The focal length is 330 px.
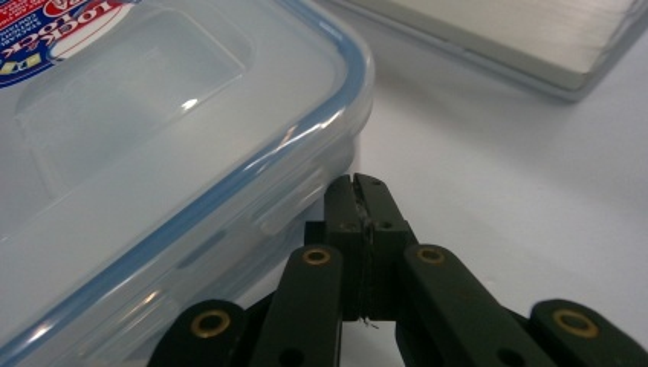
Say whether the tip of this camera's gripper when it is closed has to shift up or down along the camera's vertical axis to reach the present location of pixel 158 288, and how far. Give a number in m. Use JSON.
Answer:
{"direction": "down", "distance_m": 0.020}

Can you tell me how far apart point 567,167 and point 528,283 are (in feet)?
0.175

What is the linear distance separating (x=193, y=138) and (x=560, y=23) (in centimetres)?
18.2

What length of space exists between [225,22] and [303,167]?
14.8 centimetres

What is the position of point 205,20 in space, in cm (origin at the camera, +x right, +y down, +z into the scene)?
(-7.1, -9.8, 20.0)

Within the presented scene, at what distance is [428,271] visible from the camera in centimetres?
6.6

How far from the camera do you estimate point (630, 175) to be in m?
0.131

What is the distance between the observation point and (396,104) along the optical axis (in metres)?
0.161

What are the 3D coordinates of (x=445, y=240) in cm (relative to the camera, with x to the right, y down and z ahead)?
(4.8, 2.3, 13.0)

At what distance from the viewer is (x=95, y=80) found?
0.193 m

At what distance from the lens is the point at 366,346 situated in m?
0.117

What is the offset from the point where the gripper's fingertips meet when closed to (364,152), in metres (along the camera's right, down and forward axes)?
(0.010, -0.021, 0.039)

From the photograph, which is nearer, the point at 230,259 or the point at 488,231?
the point at 230,259

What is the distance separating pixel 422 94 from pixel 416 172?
43 mm

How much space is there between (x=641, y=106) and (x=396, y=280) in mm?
148

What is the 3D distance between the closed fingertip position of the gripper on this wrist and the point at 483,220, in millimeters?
59

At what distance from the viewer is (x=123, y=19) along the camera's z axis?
205 mm

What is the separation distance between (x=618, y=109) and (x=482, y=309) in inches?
5.73

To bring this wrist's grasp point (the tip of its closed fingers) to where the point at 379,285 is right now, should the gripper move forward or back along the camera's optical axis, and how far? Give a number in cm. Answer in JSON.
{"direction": "back", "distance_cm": 3.5}

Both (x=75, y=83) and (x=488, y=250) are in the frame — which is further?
(x=75, y=83)

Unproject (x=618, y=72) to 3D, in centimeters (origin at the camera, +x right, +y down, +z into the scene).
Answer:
(13.5, -5.0, 15.1)

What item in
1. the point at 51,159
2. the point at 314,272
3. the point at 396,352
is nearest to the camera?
the point at 314,272

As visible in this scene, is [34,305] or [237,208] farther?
[34,305]

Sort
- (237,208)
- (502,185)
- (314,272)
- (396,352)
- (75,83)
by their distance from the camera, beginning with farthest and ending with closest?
(75,83), (502,185), (396,352), (237,208), (314,272)

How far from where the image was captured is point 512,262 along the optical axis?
0.405 ft

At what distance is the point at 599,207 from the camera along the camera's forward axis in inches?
5.03

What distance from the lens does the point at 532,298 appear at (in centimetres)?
11.7
